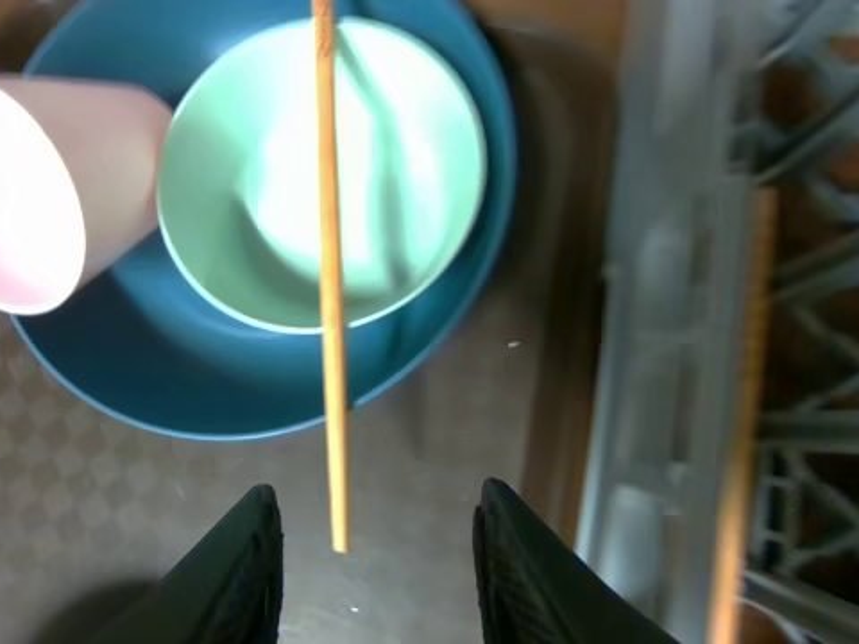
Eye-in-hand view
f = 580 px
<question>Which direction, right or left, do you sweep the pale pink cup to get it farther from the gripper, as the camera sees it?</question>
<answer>Left.</answer>
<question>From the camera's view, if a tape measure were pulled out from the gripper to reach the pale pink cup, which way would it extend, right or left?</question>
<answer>Left.</answer>
